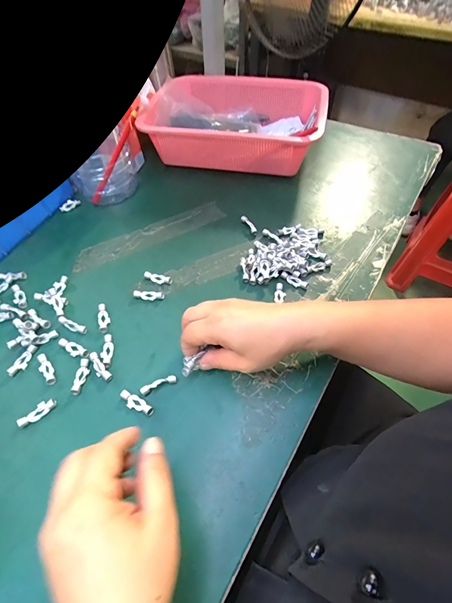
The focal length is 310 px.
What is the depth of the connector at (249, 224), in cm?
46.4
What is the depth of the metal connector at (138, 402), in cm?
30.9
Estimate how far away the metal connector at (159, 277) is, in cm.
40.6
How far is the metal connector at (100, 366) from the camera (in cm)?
33.3
